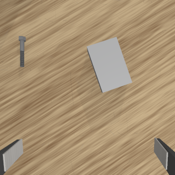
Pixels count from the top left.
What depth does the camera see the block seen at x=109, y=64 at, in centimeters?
16.5
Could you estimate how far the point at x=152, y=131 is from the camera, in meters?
0.184
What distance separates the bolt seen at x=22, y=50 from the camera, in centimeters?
18.8
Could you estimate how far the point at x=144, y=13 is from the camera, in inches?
7.4
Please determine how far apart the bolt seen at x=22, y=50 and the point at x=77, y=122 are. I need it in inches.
4.6
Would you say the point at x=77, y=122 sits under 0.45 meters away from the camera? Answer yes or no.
yes
